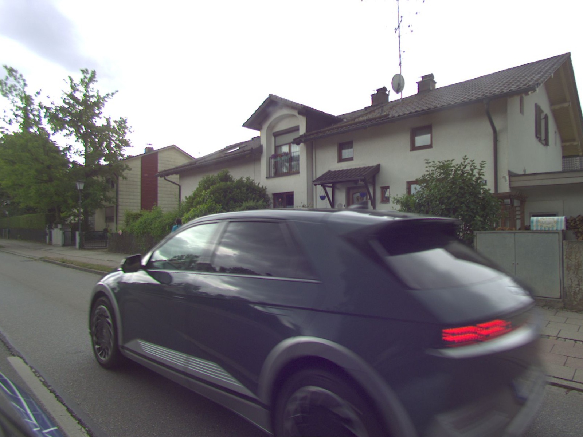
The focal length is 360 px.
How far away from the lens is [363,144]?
13615mm

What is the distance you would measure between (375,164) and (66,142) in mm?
25091

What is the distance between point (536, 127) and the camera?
41.1 feet

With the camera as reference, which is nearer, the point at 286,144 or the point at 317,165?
the point at 317,165

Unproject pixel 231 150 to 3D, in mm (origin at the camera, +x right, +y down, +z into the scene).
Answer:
(-3565, -3963, 22177)

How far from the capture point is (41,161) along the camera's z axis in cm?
2591

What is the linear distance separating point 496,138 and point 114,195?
99.2 ft

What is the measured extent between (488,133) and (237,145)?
17.0m

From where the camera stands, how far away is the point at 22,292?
8538 millimetres

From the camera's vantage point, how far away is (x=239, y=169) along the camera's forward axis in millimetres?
19245

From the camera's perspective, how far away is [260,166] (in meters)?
17.4

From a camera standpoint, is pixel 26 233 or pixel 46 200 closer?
pixel 46 200

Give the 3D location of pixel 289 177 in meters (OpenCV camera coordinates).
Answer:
(-0.06, -1.76, 15.98)

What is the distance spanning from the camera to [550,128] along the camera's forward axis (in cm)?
1462

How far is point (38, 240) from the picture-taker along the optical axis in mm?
30550

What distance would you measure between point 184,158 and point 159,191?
4.03m

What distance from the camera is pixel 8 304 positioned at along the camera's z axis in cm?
720

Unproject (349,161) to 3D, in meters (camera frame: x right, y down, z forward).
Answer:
(2.27, -2.17, 14.07)

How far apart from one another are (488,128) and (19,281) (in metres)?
14.1

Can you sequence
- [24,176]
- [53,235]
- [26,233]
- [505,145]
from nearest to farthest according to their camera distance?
1. [505,145]
2. [24,176]
3. [53,235]
4. [26,233]

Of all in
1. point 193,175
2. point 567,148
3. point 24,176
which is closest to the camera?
point 567,148

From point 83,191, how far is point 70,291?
22350mm
